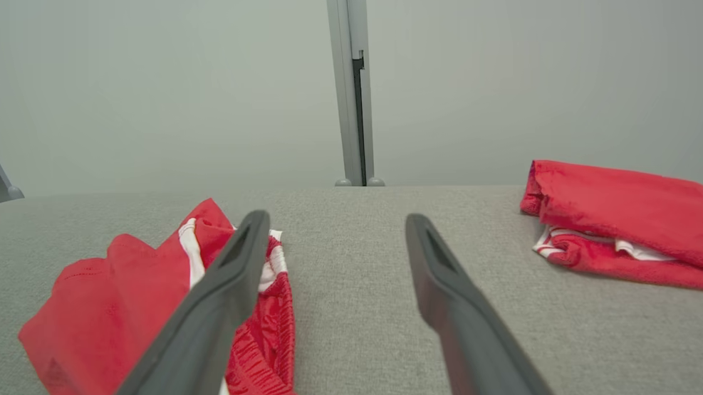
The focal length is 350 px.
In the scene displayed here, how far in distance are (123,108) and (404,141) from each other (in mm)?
635

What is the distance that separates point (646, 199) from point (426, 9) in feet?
1.465

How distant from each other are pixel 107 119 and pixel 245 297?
916mm

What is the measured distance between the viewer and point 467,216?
36.0 cm

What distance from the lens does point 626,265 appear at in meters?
0.264

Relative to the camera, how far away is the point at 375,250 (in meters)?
0.313

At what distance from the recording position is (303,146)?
0.744 m

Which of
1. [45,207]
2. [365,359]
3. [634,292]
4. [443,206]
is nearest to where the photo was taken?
[365,359]

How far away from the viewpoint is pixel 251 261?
8.6cm

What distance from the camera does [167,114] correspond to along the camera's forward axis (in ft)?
2.491

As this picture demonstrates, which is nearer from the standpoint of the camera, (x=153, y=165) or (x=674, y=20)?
(x=674, y=20)

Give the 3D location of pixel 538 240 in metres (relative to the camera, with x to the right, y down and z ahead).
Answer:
(0.167, 0.039, 0.315)

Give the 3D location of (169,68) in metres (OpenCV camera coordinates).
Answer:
(-0.379, -0.268, 0.710)

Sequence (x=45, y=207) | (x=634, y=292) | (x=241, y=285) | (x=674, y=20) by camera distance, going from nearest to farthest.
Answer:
(x=241, y=285) → (x=634, y=292) → (x=45, y=207) → (x=674, y=20)

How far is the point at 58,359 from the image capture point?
0.640 feet

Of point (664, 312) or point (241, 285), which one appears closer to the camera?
point (241, 285)

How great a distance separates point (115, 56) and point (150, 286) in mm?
701

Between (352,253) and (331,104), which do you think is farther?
(331,104)

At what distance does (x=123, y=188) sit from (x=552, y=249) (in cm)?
96.2

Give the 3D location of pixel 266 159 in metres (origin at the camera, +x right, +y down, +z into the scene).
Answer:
(-0.192, -0.085, 0.774)

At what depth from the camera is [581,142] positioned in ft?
2.128

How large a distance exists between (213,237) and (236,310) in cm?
22.0

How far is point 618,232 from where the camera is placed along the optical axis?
275 millimetres
